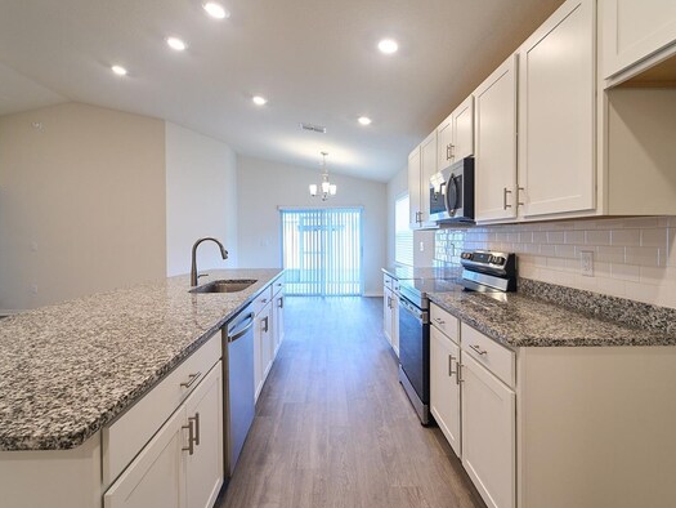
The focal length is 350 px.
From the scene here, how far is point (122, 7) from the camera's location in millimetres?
2723

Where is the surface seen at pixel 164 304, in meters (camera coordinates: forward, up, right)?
(1.76, -0.26, -0.89)

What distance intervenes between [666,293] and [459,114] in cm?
156

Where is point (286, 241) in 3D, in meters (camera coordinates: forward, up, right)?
(7.75, 0.27, -1.15)

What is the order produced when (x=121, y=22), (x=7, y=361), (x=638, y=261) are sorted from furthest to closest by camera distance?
(x=121, y=22)
(x=638, y=261)
(x=7, y=361)

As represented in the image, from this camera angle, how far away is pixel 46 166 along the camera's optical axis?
5567 mm

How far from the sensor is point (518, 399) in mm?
1266

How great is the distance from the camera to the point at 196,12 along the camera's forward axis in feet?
8.25

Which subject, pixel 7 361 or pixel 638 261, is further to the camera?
pixel 638 261

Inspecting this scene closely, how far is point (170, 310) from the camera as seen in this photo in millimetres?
1640

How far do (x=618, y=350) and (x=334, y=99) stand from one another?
10.3 feet

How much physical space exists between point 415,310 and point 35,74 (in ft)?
18.3

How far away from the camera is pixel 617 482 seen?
1.24m

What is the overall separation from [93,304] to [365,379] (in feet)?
7.09

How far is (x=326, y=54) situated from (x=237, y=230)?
5.39 m

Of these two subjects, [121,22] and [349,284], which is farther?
[349,284]

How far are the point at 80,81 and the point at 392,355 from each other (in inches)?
207

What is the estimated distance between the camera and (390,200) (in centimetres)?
729

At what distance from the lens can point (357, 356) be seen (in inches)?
146

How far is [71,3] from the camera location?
2.80 m

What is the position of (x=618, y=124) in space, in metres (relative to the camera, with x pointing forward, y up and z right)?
(1.23, 0.44, 0.96)

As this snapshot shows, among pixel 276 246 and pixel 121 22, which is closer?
pixel 121 22

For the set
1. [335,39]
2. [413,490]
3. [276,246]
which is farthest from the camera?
[276,246]
